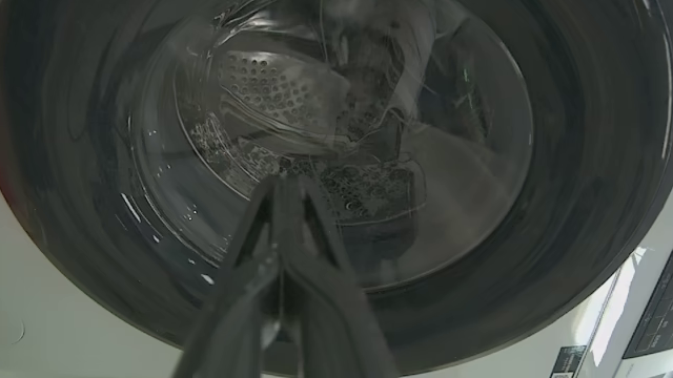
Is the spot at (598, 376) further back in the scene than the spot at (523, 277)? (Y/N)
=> Y
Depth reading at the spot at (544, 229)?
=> It's roughly 402 millimetres from the lens.
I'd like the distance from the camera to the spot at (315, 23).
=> About 360 millimetres from the camera.
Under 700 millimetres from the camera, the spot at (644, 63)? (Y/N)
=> Y
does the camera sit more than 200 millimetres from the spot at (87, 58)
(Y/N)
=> Y
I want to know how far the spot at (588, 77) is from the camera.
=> It's 323 millimetres away.
